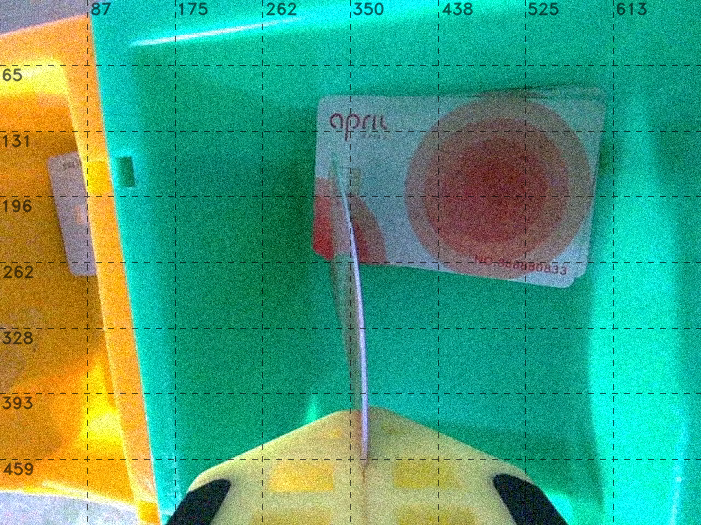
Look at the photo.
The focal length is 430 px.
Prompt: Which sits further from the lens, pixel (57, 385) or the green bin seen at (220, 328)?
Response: The farther one is pixel (57, 385).

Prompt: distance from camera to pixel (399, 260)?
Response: It's 145 mm away.

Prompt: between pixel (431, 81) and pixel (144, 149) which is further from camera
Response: I think pixel (431, 81).

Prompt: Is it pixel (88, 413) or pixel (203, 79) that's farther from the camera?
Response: Looks like pixel (88, 413).

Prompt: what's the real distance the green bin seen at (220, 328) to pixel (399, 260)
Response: Roughly 62 mm in a straight line.

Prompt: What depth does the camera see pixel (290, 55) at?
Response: About 94 mm from the camera.

